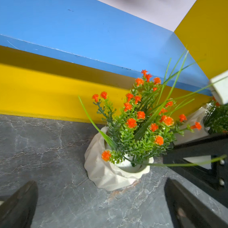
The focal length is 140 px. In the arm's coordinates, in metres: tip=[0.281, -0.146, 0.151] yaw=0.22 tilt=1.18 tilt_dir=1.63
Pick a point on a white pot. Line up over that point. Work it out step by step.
White pot: pixel (104, 176)
Where the gripper would land: (63, 208)
Error right in the picture ≈ 0.041 m
Error up in the picture ≈ 0.033 m
Picture right, in the arm's axes = (cos(yaw), sin(yaw)) = (cos(0.22), sin(0.22)) = (0.976, 0.218)
Picture up, in the arm's axes = (-sin(yaw), cos(yaw)) = (-0.218, 0.976)
Move = error right × picture right + error up × picture up = 0.041 × (0.976, 0.218) + 0.033 × (-0.218, 0.976) = (0.033, 0.041) m
Target = tip + move = (0.281, -0.146) + (0.033, 0.041) = (0.314, -0.105) m
Distance to move = √(0.033² + 0.041²) = 0.053 m
Lined up to begin with (within 0.02 m)? 0.053 ≥ 0.02, so no
